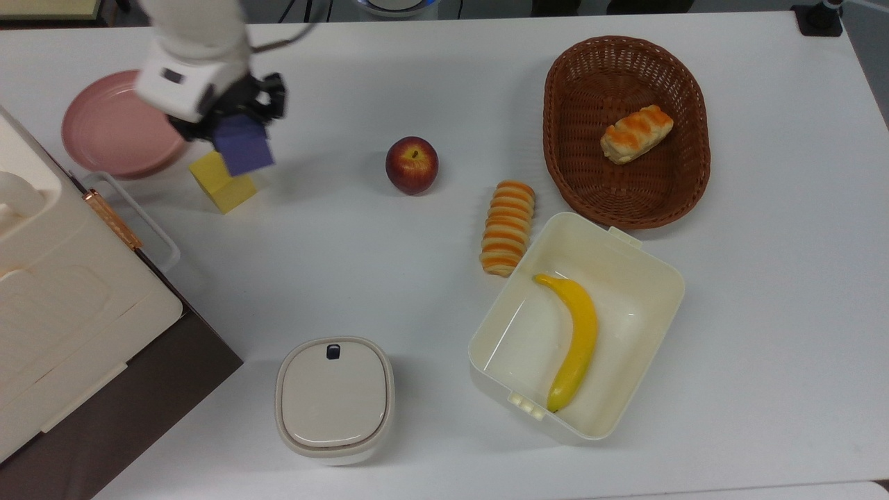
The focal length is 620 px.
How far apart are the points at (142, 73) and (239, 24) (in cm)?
10.5
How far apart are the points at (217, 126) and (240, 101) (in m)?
0.073
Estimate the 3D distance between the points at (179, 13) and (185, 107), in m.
0.094
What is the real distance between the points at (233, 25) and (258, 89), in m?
0.137
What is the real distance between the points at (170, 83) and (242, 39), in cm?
8.2
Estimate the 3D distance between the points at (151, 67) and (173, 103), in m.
0.042
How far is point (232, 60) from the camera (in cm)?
61.4
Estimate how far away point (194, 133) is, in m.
0.751
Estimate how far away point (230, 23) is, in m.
0.583
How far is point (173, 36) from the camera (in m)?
0.569
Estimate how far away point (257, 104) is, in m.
0.764
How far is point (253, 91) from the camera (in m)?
0.718
